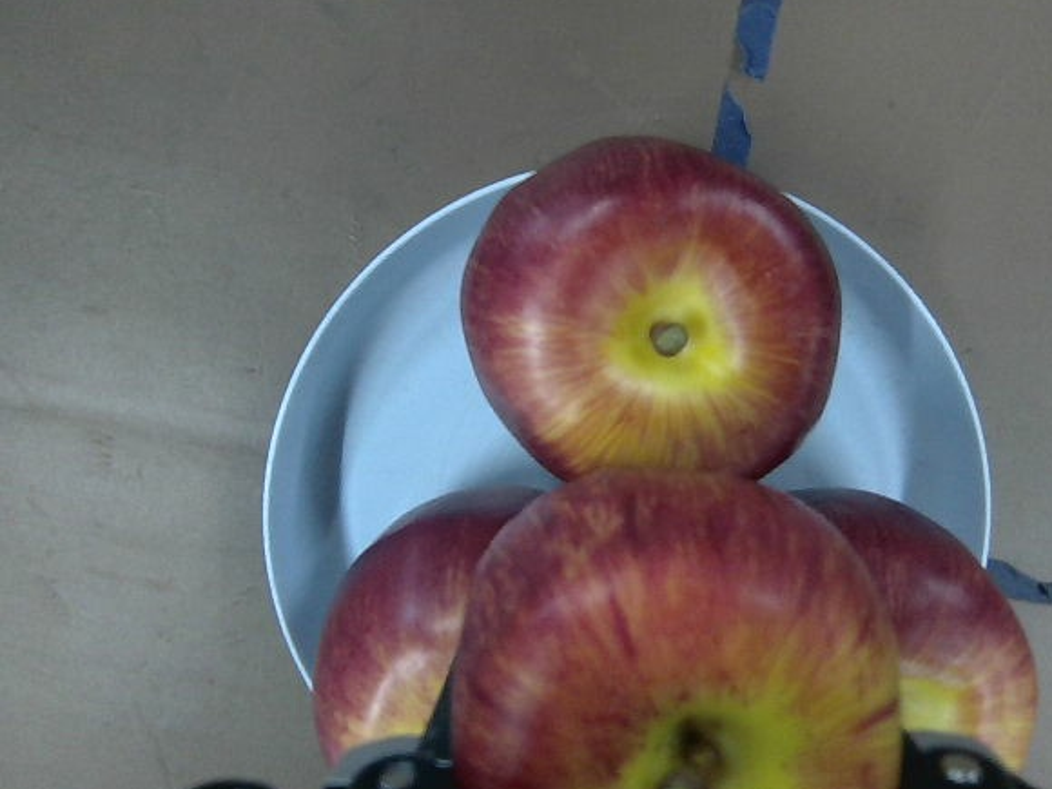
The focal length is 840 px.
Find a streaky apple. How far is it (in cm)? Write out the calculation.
Position in the image: (679, 639)
Endpoints: (461, 642), (893, 642)
Span in pixels = 893 - 461 = 432 px
Physical span: about 6.1 cm
Depth = focal length * physical span / span in pixels = 840 * 6.1 / 432 = 11.9 cm
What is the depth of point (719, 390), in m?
0.153
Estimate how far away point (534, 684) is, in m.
0.111
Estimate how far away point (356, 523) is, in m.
0.225
